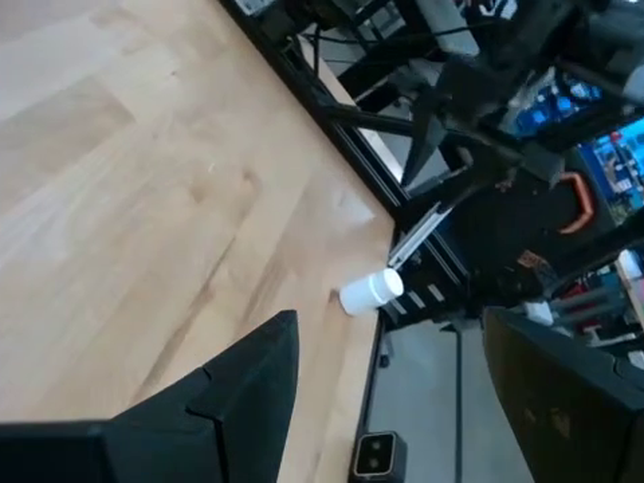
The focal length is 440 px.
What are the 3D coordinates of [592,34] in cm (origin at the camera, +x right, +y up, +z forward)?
(20.9, 16.0, 32.2)

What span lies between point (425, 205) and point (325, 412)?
0.411m

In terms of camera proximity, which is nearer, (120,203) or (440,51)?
(120,203)

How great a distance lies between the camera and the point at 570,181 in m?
1.678

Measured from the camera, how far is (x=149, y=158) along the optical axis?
404 mm

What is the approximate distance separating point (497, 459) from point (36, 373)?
3.142 metres

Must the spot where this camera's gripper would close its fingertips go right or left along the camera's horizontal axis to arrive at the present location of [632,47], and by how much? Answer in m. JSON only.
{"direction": "right", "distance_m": 0.210}

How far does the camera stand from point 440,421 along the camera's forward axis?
2421 mm

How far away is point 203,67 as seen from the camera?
1.692 ft

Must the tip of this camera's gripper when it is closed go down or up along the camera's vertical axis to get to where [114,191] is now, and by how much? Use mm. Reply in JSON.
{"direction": "up", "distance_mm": 61}

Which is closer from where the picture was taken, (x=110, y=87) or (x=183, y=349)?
(x=183, y=349)

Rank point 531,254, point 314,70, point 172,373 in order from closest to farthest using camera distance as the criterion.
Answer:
point 172,373, point 314,70, point 531,254

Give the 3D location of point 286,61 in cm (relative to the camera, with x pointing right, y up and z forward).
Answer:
(-5.1, 26.3, 64.0)

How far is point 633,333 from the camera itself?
3.545 m

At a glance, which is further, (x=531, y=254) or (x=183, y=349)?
(x=531, y=254)

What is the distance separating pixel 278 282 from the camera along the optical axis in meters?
0.470

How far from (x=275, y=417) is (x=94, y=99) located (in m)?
0.386

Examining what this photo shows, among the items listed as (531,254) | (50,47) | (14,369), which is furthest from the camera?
(531,254)

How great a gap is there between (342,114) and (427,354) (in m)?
2.236

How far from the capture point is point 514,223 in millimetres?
1748

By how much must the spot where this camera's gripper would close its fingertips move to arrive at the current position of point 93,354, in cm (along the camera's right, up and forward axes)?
(-17.1, -5.7, 19.3)

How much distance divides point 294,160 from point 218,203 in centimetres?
17.2

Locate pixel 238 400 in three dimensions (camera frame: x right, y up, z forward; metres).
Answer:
(-0.012, -0.024, 0.066)

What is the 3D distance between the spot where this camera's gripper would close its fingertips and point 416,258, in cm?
71.2

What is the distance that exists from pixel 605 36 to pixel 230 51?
0.431m

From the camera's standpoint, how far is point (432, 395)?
248.0cm

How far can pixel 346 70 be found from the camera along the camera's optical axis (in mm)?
1162
